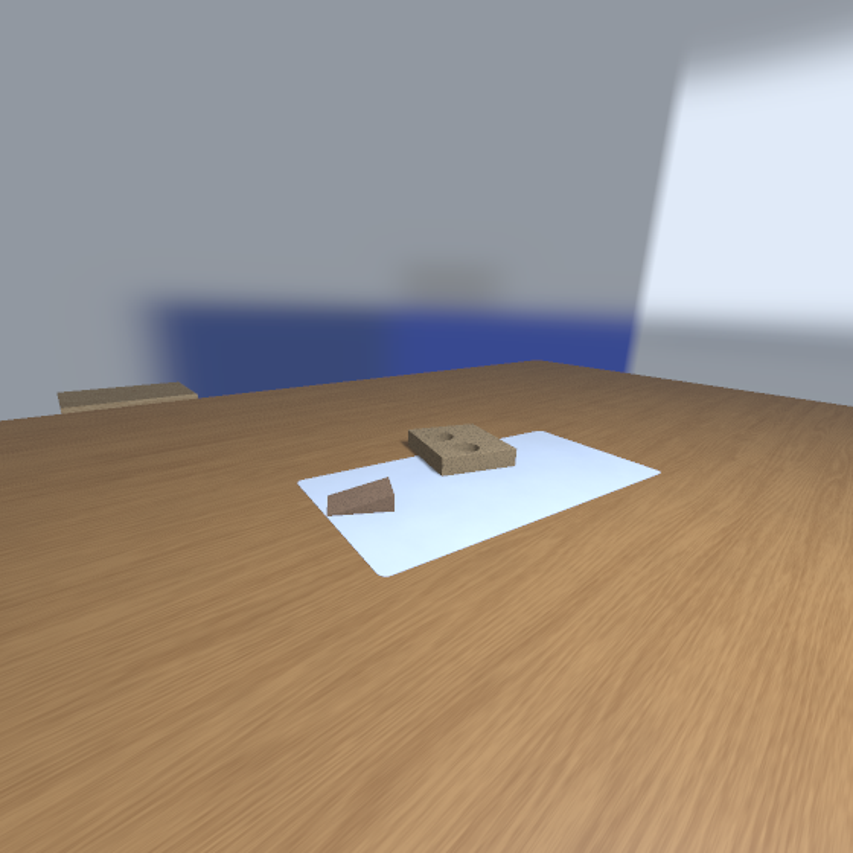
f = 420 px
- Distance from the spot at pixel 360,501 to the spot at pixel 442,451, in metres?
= 0.146
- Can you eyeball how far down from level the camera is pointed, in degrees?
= 17
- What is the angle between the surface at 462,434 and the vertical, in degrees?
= 90
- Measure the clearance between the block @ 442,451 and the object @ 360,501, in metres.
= 0.079
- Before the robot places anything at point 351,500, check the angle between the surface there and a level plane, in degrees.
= 15
